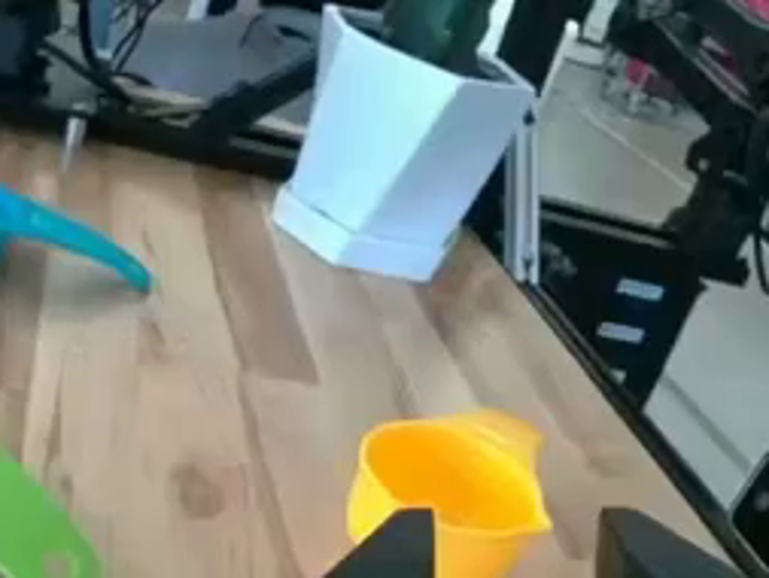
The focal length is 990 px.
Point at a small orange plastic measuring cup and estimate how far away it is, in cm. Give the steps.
Position in the image: (454, 463)
Edge pixels: (347, 518), (541, 498)
Apparent span = sqrt((541 - 347)^2 + (518 - 498)^2) = 195 px
True span ≈ 7.5 cm
Distance = focal length * true span / apparent span = 990 * 7.5 / 195 = 38.1 cm
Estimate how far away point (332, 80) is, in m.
0.61
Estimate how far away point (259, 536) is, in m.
0.37
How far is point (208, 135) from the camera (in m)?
0.72
